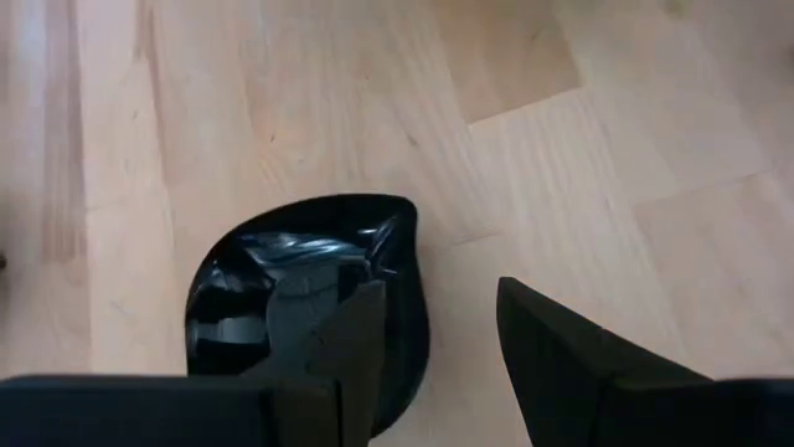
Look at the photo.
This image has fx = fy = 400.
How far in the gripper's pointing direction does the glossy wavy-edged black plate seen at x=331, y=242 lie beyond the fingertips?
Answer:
About 1.3 in, forward only.
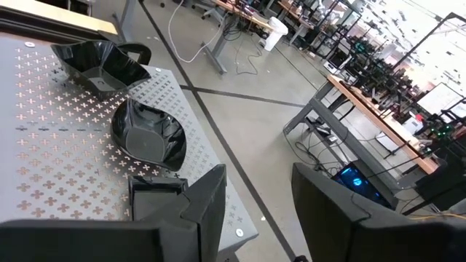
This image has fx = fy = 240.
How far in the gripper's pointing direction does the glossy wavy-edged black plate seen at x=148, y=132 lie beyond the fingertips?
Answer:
About 6.4 in, forward only.
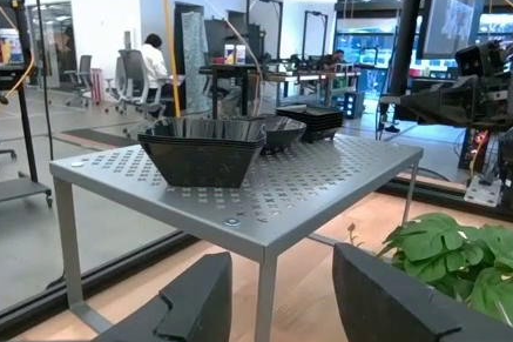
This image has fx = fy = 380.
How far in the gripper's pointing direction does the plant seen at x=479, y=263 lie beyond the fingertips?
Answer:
About 5.2 in, forward only.
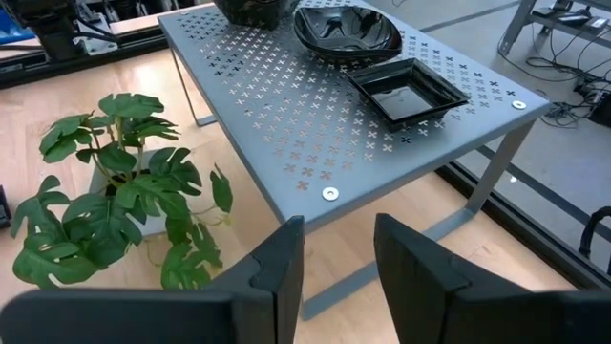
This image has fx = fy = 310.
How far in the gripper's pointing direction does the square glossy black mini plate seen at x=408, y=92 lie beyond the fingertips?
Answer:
About 5.4 in, forward only.
